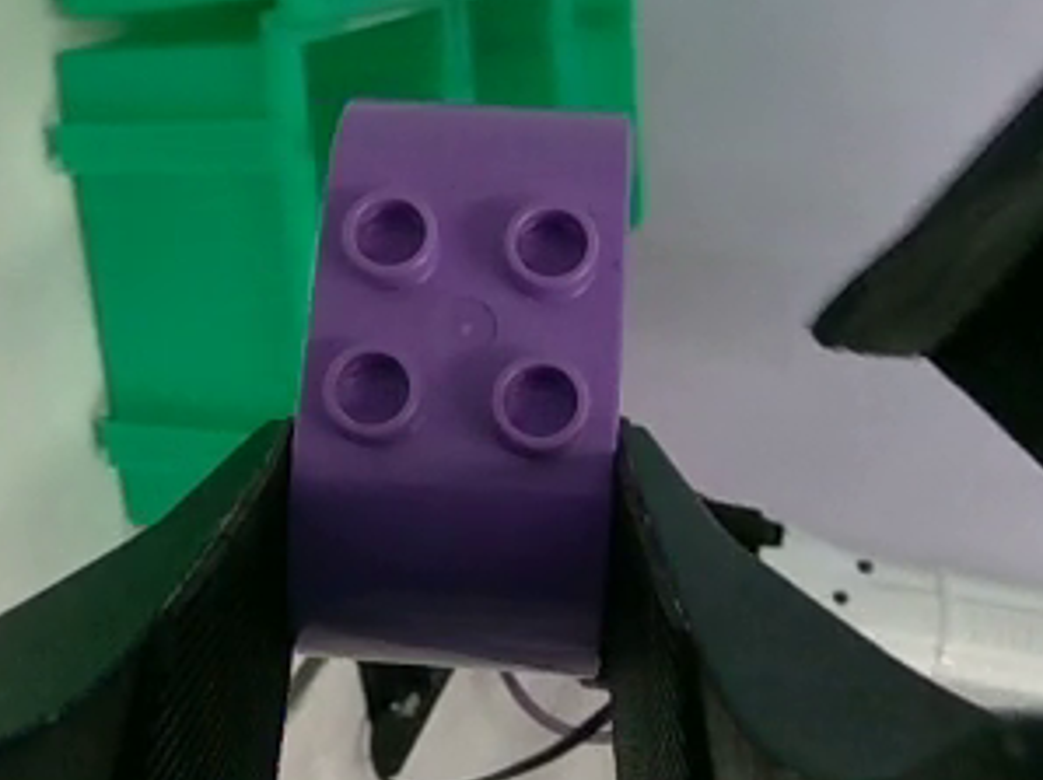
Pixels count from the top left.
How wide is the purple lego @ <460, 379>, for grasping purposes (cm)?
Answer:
around 3.1 cm
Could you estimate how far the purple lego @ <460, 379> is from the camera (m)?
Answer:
around 0.131 m
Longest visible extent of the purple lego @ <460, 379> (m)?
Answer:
around 0.055 m
